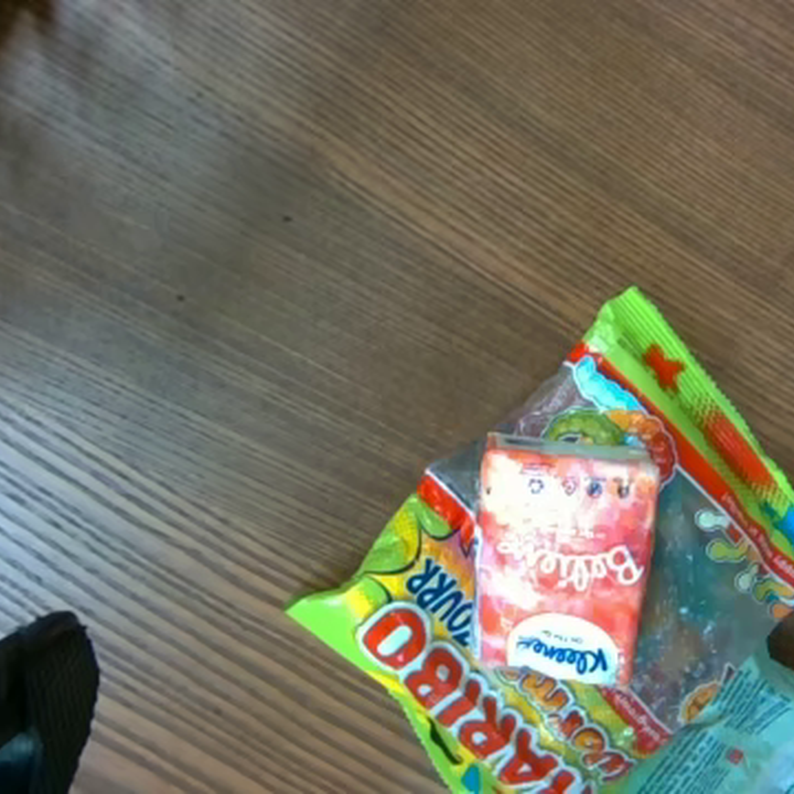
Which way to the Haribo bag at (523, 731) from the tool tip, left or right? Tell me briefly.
Right!

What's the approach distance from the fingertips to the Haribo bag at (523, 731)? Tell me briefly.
Around 102 mm forward.

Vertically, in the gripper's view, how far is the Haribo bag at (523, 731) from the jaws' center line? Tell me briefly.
Roughly 142 mm down.

